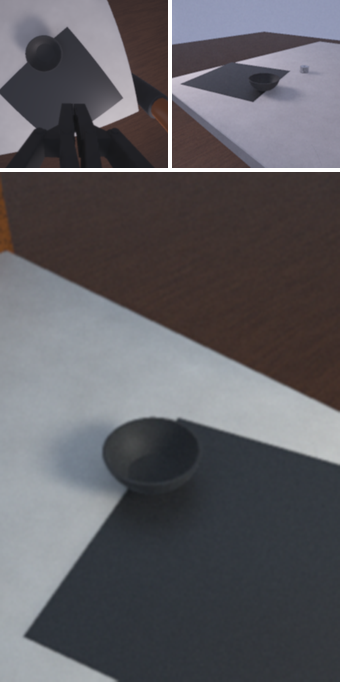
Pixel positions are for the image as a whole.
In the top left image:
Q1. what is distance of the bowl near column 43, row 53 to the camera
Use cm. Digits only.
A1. 35.7

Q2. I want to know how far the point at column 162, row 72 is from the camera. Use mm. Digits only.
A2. 1153

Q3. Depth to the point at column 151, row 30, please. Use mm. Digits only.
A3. 1018

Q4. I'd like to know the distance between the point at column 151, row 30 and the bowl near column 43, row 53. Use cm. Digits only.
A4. 97.9

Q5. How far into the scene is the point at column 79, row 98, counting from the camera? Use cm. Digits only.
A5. 41.8

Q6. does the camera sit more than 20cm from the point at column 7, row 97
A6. yep

